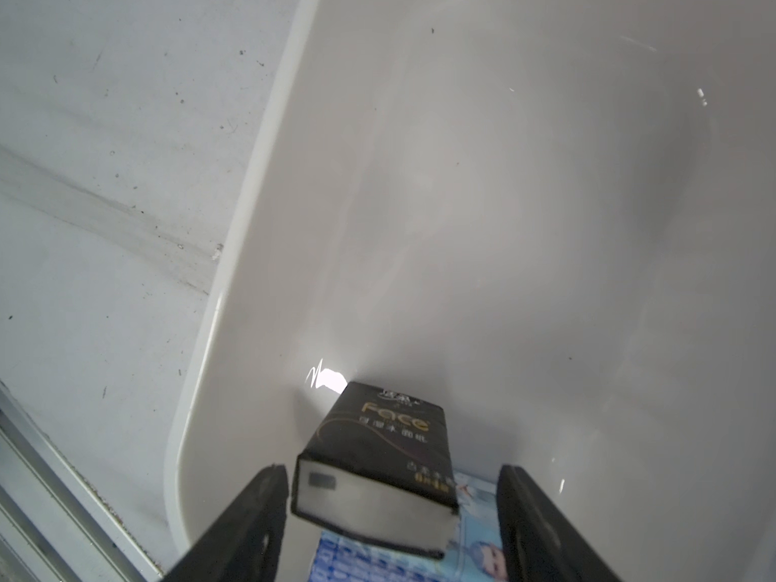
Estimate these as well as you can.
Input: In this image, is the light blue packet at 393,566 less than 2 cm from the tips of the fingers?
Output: No
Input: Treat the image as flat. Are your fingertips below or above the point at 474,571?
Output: Above
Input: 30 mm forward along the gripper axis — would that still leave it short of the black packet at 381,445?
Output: No
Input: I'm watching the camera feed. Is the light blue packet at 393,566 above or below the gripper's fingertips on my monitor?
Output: Below
